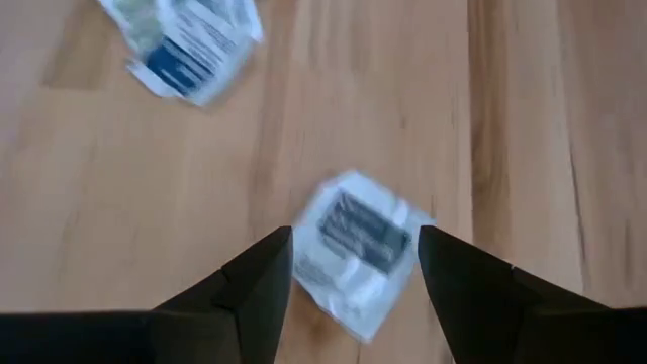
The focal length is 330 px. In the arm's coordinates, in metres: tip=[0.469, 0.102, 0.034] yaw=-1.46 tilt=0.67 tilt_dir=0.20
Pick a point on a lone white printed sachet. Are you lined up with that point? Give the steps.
Lone white printed sachet: pixel (356, 248)
Where the gripper would land if lowered vertically: (358, 247)
Error right in the image: about -0.001 m
Error up in the image: about -0.001 m
Image right, in the arm's axes = (cos(yaw), sin(yaw)) = (cos(-1.46), sin(-1.46)) = (0.111, -0.994)
Image up, in the arm's axes = (-sin(yaw), cos(yaw)) = (0.994, 0.111)
Move = error right * image right + error up * image up = -0.001 * (0.111, -0.994) + (-0.001) * (0.994, 0.111) = (-0.001, 0.001) m
New position = tip + move = (0.469, 0.102) + (-0.001, 0.001) = (0.468, 0.103) m
Distance to move = sqrt((-0.001)^2 + 0.001^2) = 0.001 m
Lined up (within 0.02 m)? 0.001 < 0.02, so yes
